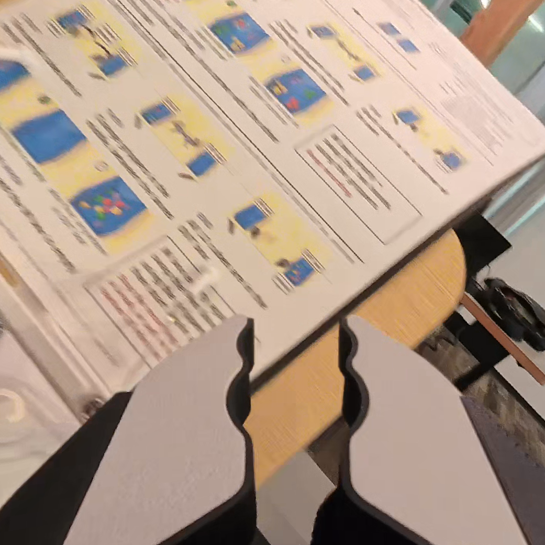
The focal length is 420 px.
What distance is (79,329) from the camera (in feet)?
0.716

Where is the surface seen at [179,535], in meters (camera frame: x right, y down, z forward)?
(-0.014, 0.041, 0.059)

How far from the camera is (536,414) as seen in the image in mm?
3933

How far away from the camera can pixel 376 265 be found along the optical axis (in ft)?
0.812

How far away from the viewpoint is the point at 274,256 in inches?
9.74

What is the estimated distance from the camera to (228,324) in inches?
4.71

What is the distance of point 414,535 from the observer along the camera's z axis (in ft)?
0.188

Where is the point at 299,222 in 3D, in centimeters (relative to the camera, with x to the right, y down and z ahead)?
(1.7, -2.6, 25.8)

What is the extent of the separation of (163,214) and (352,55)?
0.187 m

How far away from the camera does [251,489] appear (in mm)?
68

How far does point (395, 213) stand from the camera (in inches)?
10.40

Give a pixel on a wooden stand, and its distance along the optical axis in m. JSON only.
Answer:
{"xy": [407, 303], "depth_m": 0.241}
